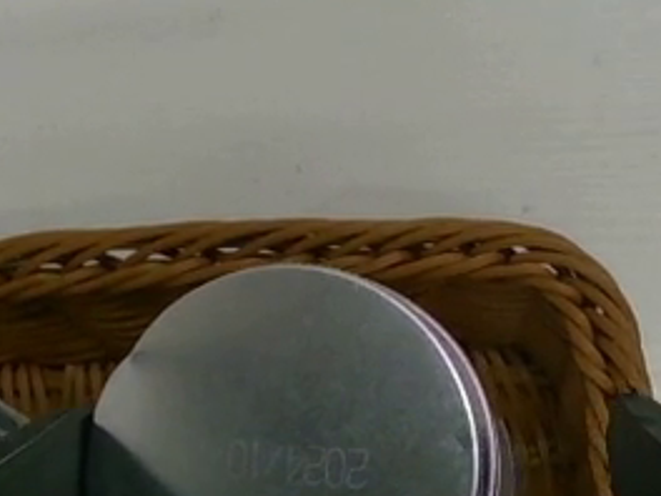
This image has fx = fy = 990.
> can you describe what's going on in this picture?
a brown woven basket sits on a pale, whitish surface, with a round silver lid or can inside it. the metal has faint printed characters that look upside down from here. dark gripper parts poke in at the lower edges.
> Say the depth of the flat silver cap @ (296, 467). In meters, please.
0.132 m.
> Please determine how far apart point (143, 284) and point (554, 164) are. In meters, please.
0.137 m.
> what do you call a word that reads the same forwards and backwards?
it's called a palindrome, like 'level'.
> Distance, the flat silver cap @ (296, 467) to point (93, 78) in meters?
0.255 m.
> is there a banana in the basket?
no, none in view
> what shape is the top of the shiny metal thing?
round, like a disc
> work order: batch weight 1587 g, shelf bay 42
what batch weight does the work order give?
1587 g
